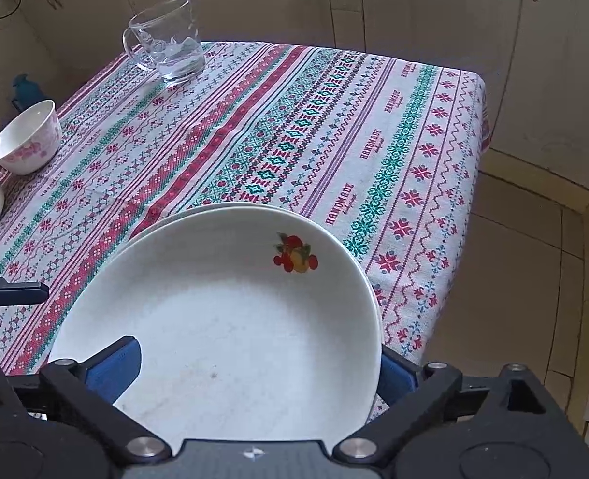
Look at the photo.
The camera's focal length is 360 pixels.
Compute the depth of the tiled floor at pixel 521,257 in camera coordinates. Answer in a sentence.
The camera is 813 mm from the tiled floor at pixel 521,257.
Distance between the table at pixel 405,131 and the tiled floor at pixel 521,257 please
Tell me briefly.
732 mm
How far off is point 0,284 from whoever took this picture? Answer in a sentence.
I'd say 166 mm.
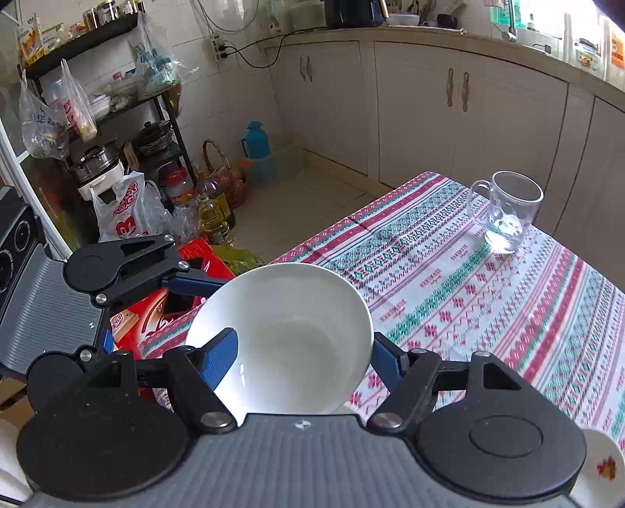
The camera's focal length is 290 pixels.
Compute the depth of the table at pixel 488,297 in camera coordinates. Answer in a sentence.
The camera is 306 mm from the table at pixel 488,297.
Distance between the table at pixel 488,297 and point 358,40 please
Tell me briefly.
1107 mm
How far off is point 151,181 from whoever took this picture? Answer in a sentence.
I'd say 1244 mm.
